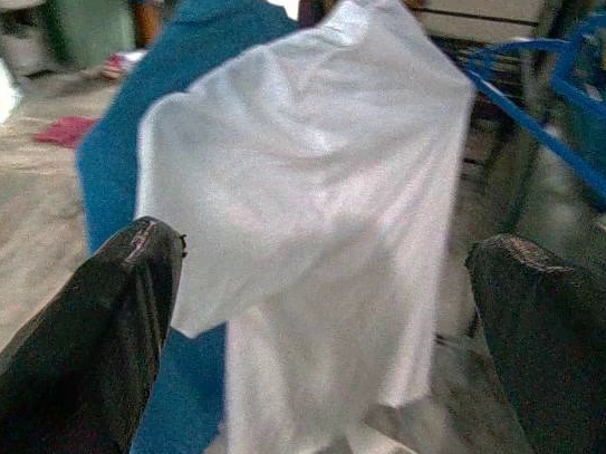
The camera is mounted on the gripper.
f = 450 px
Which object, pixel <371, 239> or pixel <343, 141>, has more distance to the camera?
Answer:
Pixel <371, 239>
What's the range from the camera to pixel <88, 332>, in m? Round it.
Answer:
0.06 meters
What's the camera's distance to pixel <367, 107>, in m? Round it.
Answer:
0.41 meters
